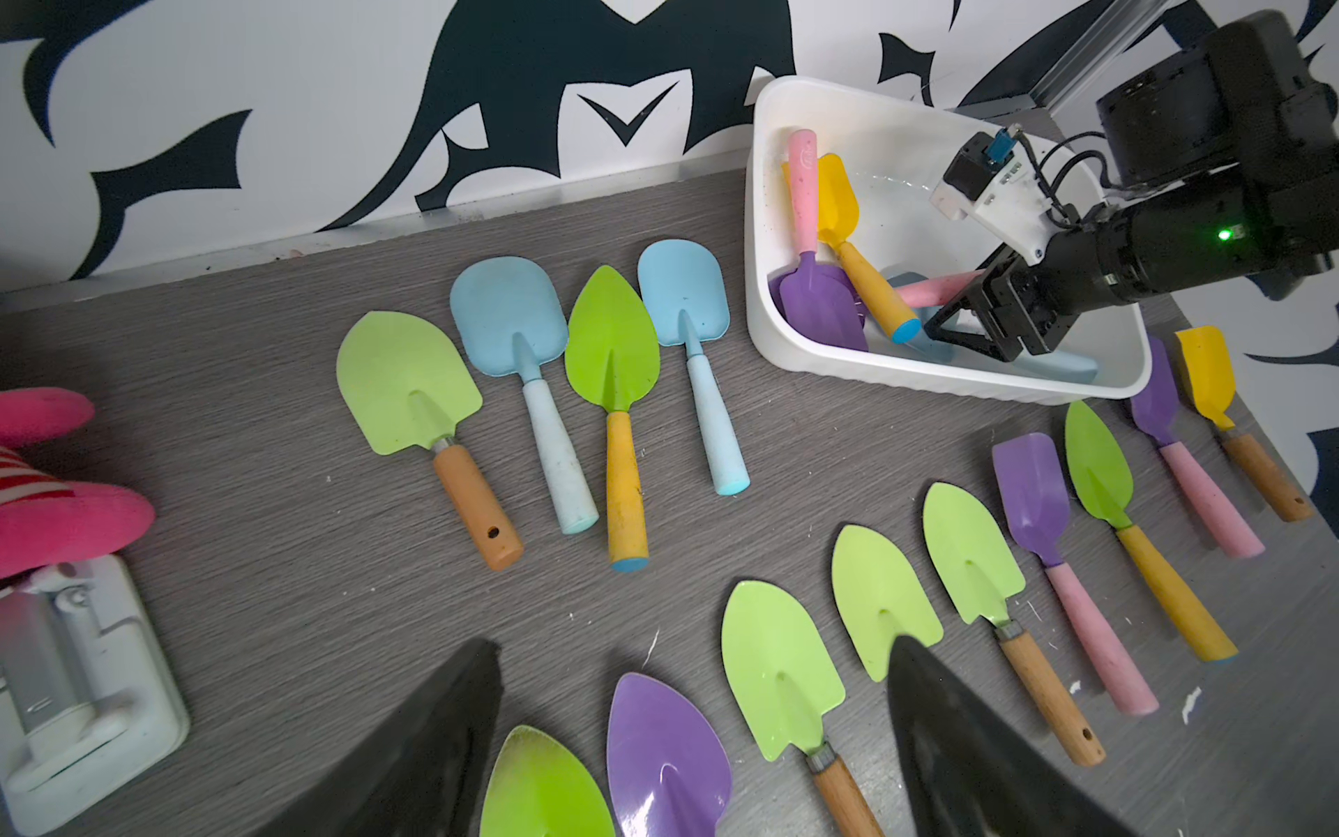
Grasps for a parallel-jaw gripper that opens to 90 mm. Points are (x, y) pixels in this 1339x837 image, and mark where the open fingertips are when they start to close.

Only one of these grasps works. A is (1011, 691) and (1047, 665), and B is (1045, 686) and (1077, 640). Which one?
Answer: A

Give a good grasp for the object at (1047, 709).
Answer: [[1016, 737], [1055, 650]]

